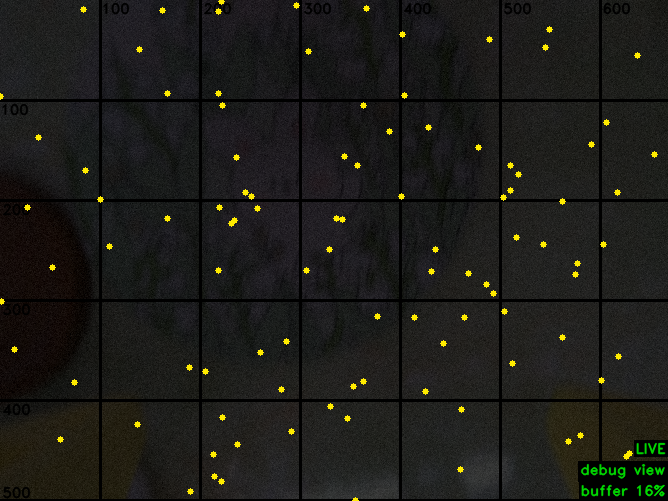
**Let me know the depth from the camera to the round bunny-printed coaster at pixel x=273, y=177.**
around 0.173m

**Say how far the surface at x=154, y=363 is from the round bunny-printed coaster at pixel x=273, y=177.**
around 0.101m

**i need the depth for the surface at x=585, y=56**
around 0.158m

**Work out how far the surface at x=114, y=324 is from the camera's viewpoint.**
around 0.185m

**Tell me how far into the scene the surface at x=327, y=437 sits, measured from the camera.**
around 0.178m

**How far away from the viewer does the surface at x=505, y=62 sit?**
around 0.161m

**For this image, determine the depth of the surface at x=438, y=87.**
around 0.163m

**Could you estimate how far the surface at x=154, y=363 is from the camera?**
around 0.184m

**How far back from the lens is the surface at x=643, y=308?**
around 0.161m

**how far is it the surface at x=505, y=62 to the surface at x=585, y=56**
around 0.030m

